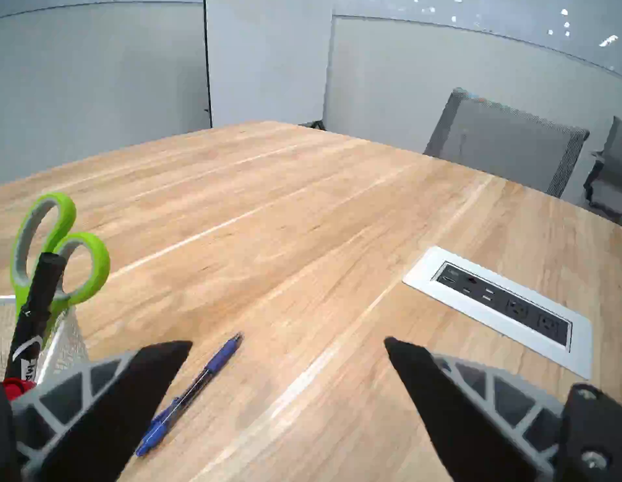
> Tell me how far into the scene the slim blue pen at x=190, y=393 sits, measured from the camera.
24.8 cm
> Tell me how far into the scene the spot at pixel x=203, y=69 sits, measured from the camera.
217.5 cm
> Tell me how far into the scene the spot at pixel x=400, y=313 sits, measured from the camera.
36.9 cm
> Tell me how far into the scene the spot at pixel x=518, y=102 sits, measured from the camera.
210.2 cm
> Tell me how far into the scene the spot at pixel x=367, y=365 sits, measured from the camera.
30.2 cm
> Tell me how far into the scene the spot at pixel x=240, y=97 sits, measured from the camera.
220.4 cm
